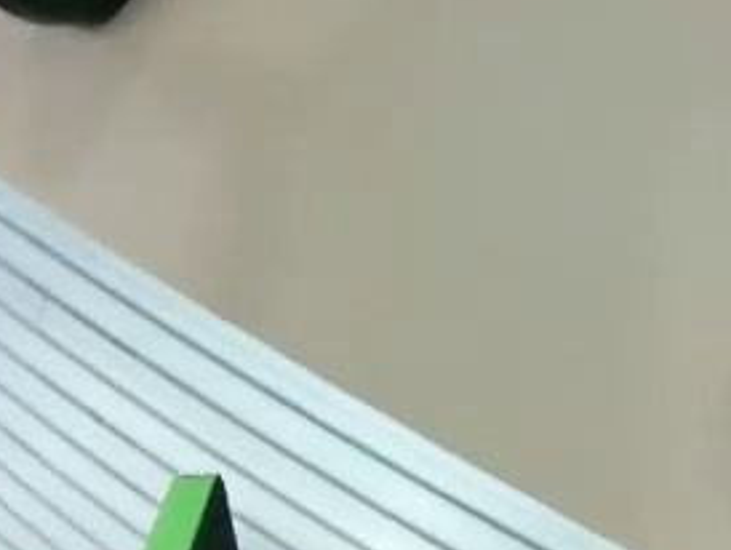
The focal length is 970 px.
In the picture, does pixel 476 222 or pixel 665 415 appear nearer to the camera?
pixel 665 415

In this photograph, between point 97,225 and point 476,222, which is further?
point 97,225

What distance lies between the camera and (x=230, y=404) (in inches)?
25.14

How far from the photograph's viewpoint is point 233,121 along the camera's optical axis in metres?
0.468

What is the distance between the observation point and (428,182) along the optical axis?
0.428 meters

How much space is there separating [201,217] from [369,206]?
92 mm

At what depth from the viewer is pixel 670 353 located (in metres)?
0.389

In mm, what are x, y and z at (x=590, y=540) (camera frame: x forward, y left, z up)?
(545, -129, -157)

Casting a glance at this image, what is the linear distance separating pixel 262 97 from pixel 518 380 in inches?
7.08

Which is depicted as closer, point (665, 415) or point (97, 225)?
point (665, 415)

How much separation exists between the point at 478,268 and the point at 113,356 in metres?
0.350

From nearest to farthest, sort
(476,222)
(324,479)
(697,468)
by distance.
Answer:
(697,468), (476,222), (324,479)

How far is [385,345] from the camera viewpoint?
0.442 metres

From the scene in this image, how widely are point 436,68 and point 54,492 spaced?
475mm

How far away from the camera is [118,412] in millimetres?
681

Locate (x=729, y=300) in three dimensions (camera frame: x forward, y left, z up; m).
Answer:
(0.377, -0.148, -0.011)

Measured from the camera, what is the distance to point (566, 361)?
40.8 centimetres

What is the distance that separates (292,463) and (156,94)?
0.850 ft

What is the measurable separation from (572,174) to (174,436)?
37.2 cm

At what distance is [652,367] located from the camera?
0.393m

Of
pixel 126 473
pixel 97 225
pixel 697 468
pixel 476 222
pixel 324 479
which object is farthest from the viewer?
pixel 126 473

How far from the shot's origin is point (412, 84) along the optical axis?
428mm

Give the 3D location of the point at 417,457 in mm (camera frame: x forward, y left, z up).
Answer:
(585, -30, -111)
